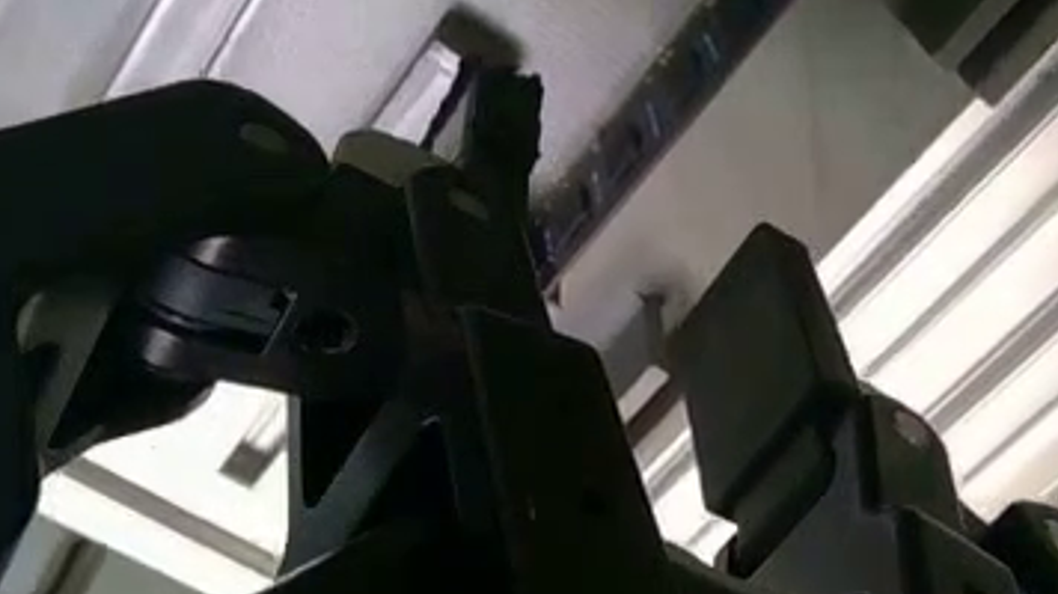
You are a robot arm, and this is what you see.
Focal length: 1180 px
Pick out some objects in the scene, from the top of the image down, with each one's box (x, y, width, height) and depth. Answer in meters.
- gray rectangular block: [369, 9, 151, 137]; 0.214 m
- gray rectangular block: [603, 294, 66, 131]; 0.237 m

